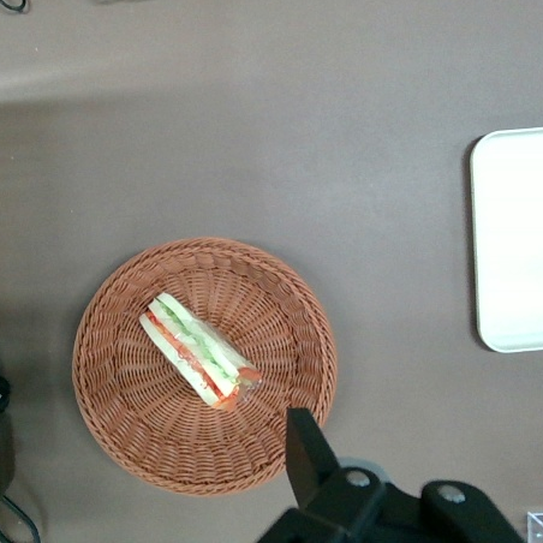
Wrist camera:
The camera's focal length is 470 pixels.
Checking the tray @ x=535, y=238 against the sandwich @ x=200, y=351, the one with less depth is the sandwich.
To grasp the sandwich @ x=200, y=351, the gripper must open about 6 cm.
